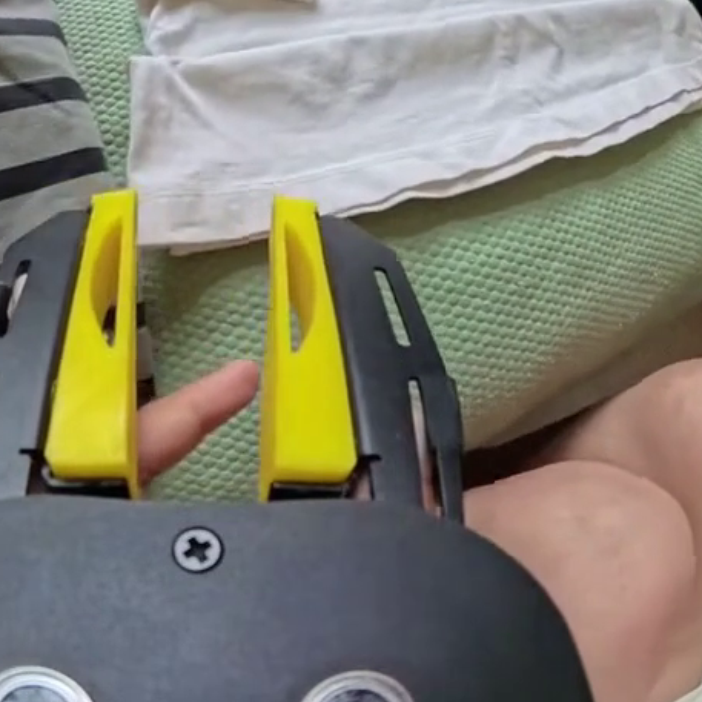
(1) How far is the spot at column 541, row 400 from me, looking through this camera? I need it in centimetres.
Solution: Approx. 30.2 centimetres.
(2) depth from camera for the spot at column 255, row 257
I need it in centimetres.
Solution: Approx. 22.0 centimetres.
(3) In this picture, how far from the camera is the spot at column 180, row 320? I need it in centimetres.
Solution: Approx. 21.4 centimetres.
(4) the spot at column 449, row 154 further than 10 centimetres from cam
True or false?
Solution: True.
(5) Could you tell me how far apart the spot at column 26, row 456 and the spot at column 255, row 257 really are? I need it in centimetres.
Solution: Approx. 17.8 centimetres.
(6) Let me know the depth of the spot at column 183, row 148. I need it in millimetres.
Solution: Approx. 207 millimetres.
